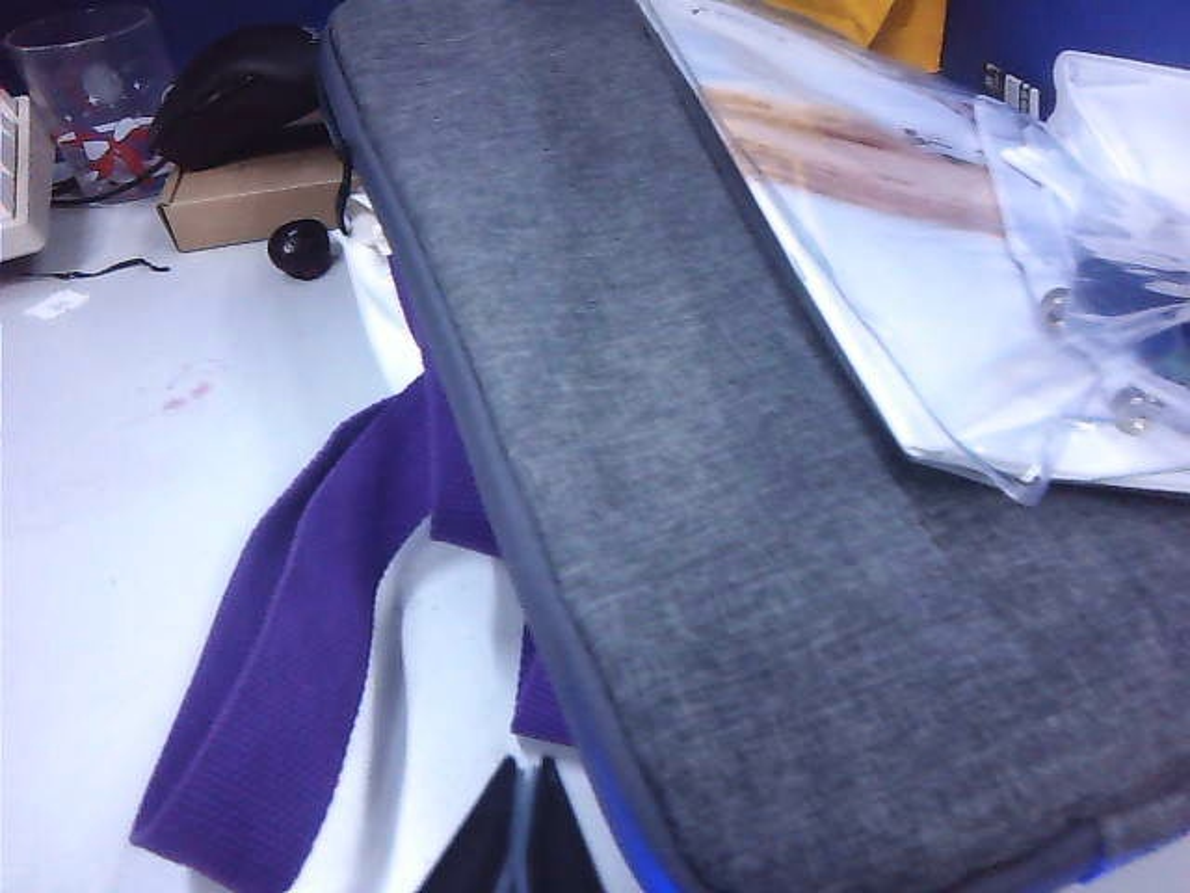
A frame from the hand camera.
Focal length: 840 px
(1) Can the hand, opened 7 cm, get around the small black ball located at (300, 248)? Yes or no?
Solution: yes
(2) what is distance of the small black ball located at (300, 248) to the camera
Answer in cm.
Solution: 41.2 cm
